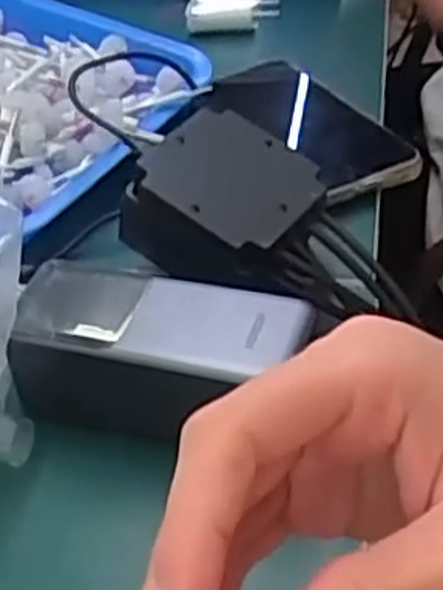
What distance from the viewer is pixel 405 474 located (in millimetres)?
197

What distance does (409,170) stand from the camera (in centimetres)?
52.8

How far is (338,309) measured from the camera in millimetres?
441

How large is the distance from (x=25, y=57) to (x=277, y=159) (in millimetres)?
213

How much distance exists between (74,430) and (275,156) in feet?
0.557

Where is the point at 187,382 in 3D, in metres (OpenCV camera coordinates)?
(-0.014, 0.035, 0.366)

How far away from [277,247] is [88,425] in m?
0.119

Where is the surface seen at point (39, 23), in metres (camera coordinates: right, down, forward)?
(-0.126, -0.187, 0.641)

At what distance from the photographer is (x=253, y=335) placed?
0.376 m

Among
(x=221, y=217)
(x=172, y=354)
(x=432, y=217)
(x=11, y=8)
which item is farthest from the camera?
(x=432, y=217)

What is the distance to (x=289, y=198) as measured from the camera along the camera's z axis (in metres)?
0.449

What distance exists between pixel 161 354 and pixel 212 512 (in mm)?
207

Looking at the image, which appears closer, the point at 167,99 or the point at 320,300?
the point at 320,300

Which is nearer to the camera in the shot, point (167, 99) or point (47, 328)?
point (47, 328)

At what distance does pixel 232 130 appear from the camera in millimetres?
472

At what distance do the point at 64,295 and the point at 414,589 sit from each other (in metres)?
0.256

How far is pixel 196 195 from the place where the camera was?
17.15 inches

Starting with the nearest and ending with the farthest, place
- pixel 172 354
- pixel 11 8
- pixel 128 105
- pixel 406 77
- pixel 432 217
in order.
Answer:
pixel 172 354, pixel 128 105, pixel 11 8, pixel 432 217, pixel 406 77

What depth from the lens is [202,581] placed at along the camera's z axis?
0.543ft

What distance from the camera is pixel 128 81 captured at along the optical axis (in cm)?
59.5

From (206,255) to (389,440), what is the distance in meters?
0.246

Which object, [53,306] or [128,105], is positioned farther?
[128,105]

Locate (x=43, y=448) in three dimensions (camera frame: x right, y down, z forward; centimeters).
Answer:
(-7.8, 6.8, 39.8)
